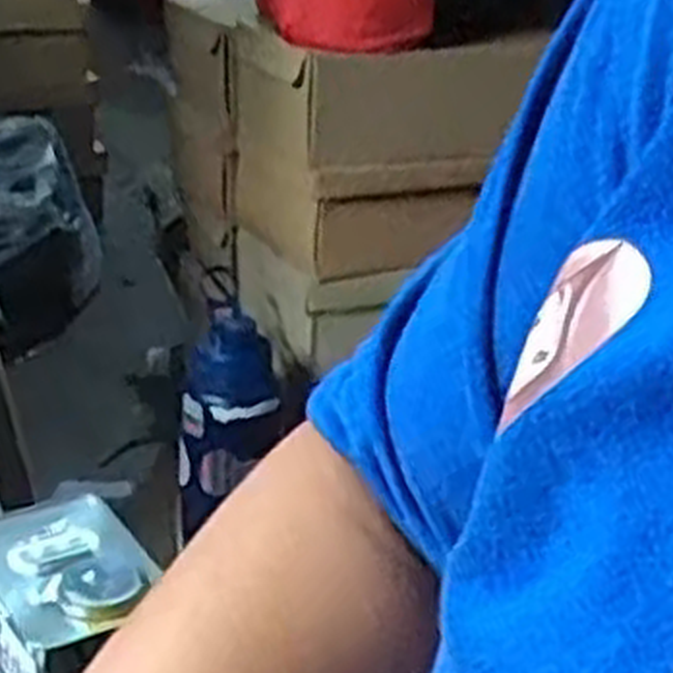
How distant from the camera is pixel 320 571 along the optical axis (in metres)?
0.32

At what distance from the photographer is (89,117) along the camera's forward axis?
198.8 cm

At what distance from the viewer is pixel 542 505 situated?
0.20m

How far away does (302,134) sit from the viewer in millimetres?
1087

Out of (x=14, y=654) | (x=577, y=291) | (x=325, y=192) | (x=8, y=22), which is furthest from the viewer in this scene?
(x=8, y=22)

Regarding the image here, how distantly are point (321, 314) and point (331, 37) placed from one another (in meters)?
0.26

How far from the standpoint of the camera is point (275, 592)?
314 millimetres

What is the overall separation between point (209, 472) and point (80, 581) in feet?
0.83

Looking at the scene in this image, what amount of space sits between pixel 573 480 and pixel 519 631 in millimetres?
25

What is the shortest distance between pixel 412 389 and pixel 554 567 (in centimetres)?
12.1

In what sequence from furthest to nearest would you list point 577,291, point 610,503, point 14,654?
point 14,654, point 577,291, point 610,503

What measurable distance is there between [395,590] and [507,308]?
3.34 inches

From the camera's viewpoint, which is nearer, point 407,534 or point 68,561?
point 407,534

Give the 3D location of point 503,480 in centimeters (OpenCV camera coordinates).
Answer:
(2.7, 2.4, 20.1)

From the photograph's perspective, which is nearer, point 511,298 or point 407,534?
point 511,298

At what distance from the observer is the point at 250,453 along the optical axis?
1117 millimetres

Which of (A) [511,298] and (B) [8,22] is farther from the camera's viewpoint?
(B) [8,22]

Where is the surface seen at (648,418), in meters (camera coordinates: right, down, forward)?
(0.049, 0.013, 0.192)

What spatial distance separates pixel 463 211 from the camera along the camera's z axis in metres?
1.20

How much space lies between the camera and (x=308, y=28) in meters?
1.04

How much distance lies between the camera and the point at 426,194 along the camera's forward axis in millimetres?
1167

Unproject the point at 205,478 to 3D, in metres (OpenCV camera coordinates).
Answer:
(-0.114, 0.124, 1.095)

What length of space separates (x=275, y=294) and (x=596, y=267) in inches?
37.32
